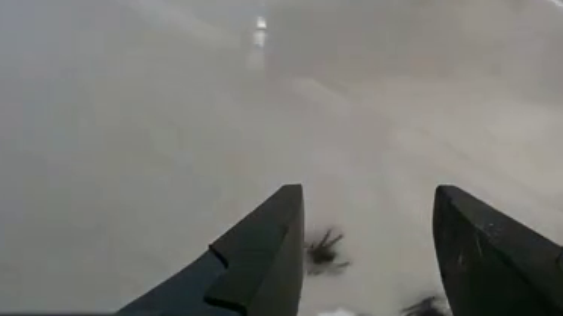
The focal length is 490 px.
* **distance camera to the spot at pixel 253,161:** 27.1 cm
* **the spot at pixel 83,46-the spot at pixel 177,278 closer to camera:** the spot at pixel 177,278
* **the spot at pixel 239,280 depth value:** 6.7 cm
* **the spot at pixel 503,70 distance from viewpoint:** 23.6 cm
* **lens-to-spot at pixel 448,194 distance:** 9.9 cm
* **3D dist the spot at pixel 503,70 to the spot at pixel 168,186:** 18.9 cm
